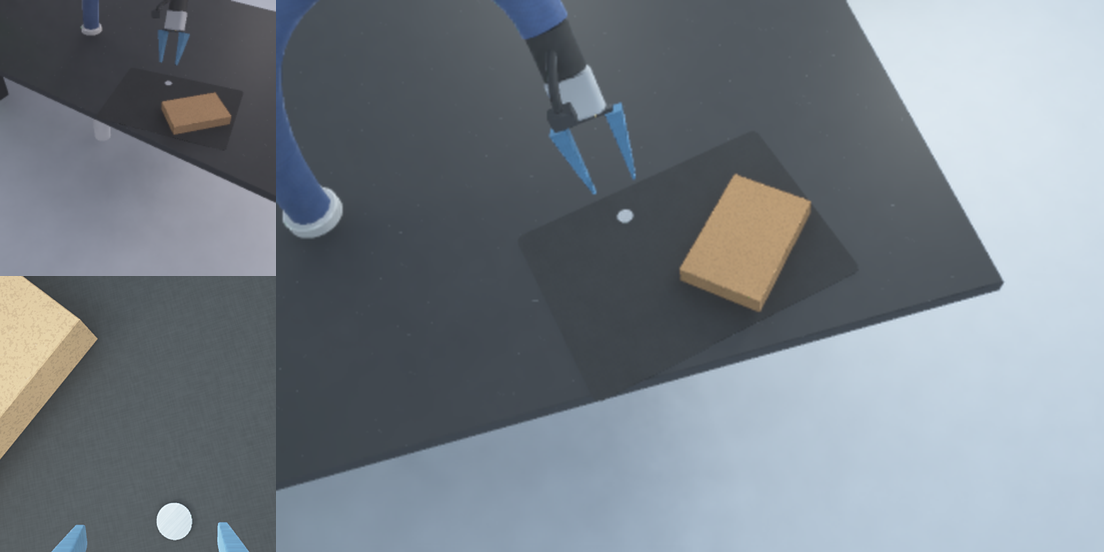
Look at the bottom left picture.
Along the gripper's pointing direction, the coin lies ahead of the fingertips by 7.1 centimetres.
